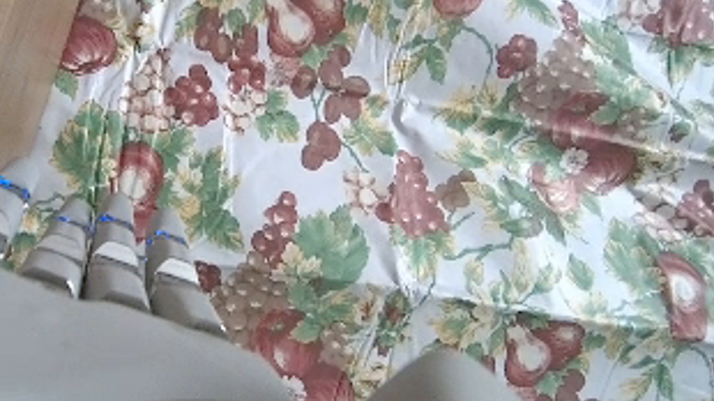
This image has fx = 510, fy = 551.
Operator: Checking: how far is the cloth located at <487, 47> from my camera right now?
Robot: 587 millimeters or so.
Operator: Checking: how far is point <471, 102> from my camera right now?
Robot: 605 millimeters or so.
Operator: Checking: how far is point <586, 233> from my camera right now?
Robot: 645 millimeters or so.
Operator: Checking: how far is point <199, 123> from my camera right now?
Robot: 473 millimeters or so.
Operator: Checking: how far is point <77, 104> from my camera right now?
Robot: 417 millimeters or so.
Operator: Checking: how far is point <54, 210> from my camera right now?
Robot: 398 millimeters or so.
